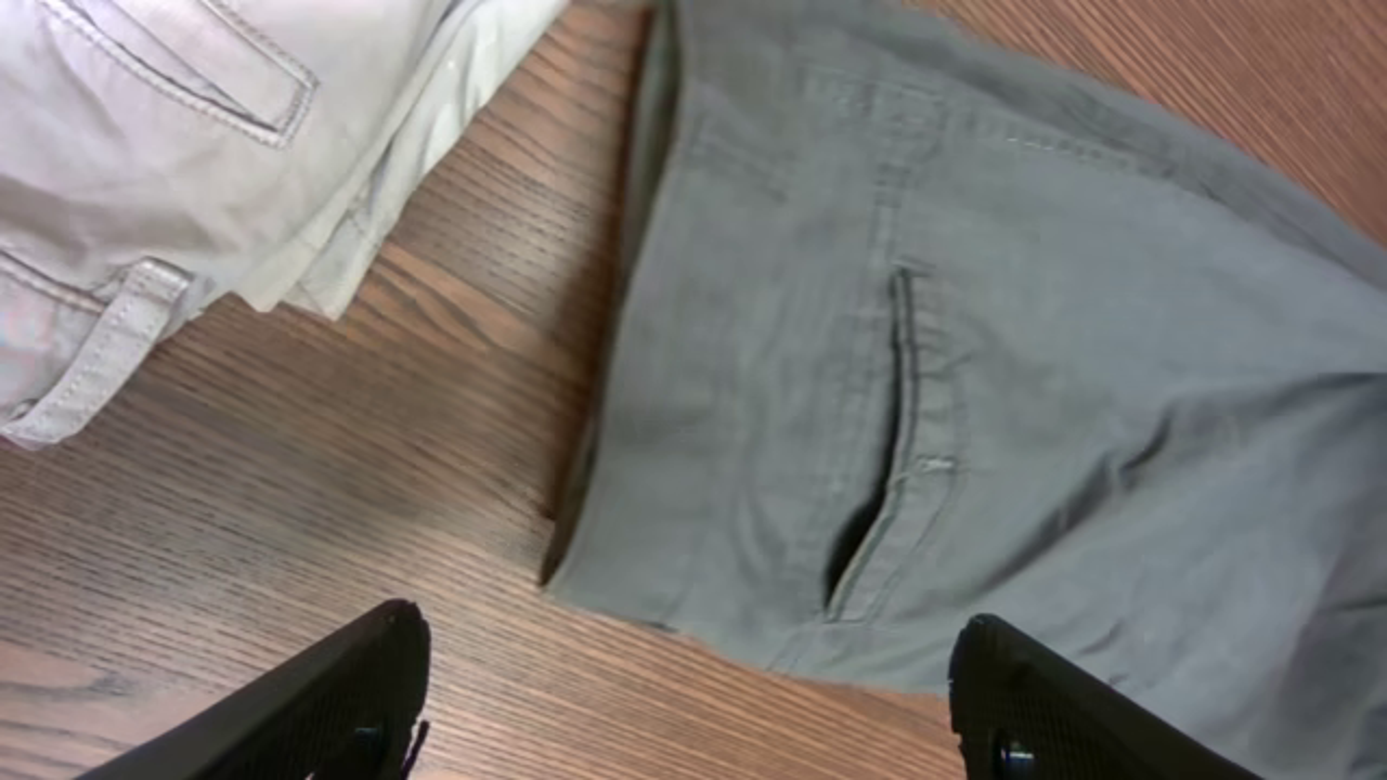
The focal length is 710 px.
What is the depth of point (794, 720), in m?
0.306
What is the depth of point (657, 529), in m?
0.261
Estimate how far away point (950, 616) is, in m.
0.305
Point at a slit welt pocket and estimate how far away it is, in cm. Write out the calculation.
Pixel: (889, 527)
Opposite edges: (875, 607), (940, 306)
Size in the image = sqrt((940 - 875)^2 + (607 - 306)^2) = 308 px
Physical size: about 12.6 cm
Distance from the camera = focal length * physical size / size in the image = 710 * 12.6 / 308 = 29.0 cm
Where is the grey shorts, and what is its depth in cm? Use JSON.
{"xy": [993, 391], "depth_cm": 29.5}
